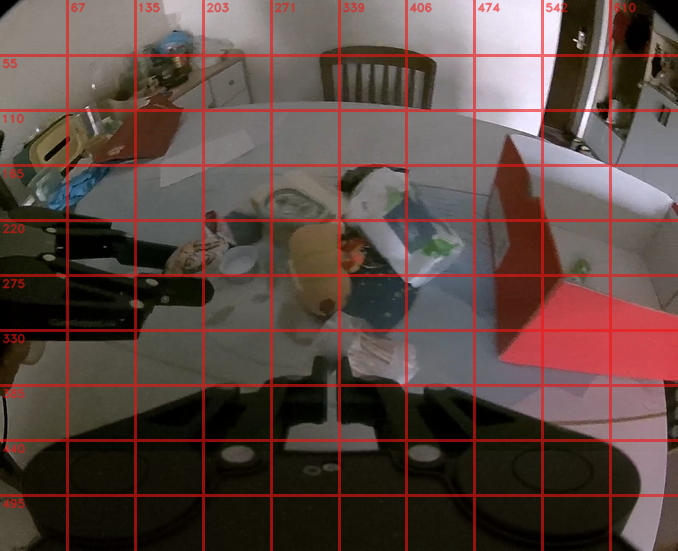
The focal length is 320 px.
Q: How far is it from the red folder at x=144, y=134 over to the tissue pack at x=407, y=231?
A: Best guess: 0.589 m.
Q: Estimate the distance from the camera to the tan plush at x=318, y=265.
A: Approximately 0.248 m.
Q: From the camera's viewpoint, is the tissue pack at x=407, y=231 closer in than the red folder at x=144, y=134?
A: yep
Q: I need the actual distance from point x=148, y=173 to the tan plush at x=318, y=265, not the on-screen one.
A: I get 0.439 m.
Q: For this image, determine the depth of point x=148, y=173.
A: Roughly 0.477 m from the viewpoint.
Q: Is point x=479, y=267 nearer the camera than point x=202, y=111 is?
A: yep
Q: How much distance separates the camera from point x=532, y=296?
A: Roughly 0.188 m from the viewpoint.
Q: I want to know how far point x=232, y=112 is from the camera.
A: Point x=232, y=112 sits about 0.603 m away.
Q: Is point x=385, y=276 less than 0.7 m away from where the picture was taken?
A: yep
